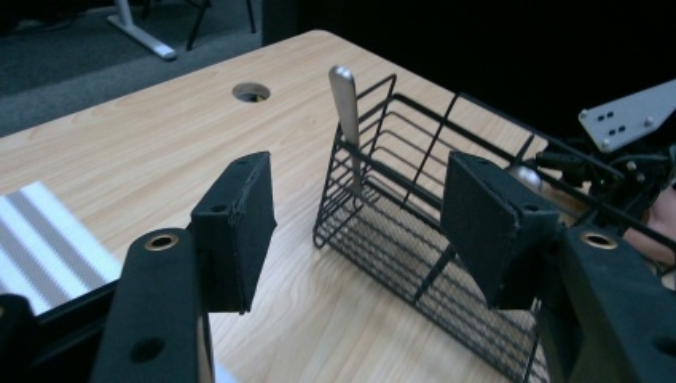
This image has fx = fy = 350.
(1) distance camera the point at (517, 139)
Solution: The camera is 49.2 centimetres from the point at (517, 139).
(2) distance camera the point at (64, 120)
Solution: The camera is 36.7 centimetres from the point at (64, 120).
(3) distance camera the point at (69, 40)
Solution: The camera is 163.3 centimetres from the point at (69, 40).
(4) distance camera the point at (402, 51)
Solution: The camera is 118.8 centimetres from the point at (402, 51).
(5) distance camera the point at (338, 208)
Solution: The camera is 31.9 centimetres from the point at (338, 208).
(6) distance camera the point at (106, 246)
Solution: The camera is 27.7 centimetres from the point at (106, 246).
